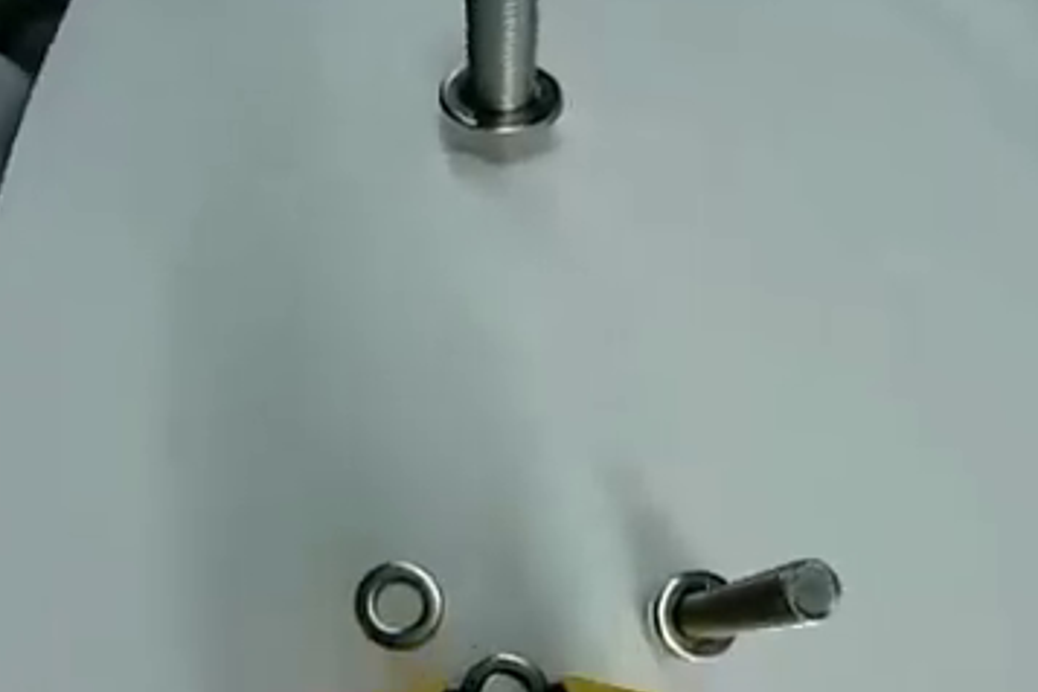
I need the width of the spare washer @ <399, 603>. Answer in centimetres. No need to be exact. Around 2 centimetres across.
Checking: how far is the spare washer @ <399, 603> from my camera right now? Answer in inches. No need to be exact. Somewhere near 5 inches.
